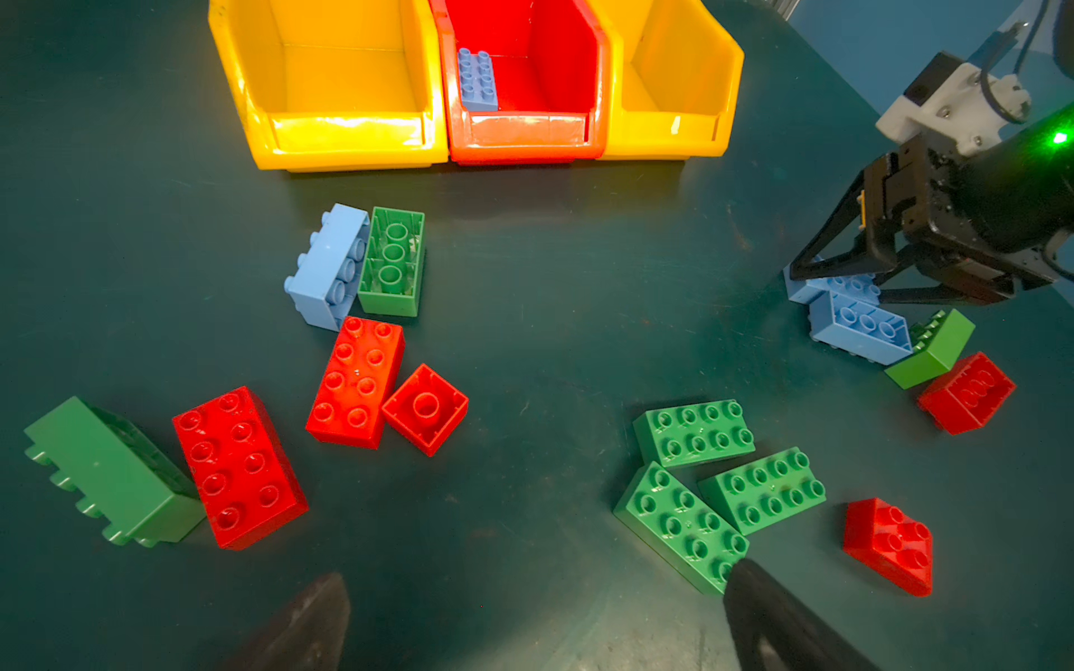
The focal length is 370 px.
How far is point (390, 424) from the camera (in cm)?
19.8
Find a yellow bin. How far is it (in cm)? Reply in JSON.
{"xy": [330, 66], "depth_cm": 31.2}
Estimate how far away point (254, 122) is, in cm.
21.5
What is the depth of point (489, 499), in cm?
20.2
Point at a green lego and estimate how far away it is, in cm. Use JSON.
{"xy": [106, 457], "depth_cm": 15.3}
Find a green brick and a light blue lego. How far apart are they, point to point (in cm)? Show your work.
Green brick: at (691, 537), depth ≈ 19.6 cm
Light blue lego: at (322, 287), depth ≈ 19.9 cm
Difference in the image plane ≈ 23.0 cm
Depth difference = 19.9 - 19.6 = 0.3 cm
Distance = √(difference in the image plane² + depth difference²) = √(23.0² + 0.3²) = 23.0 cm
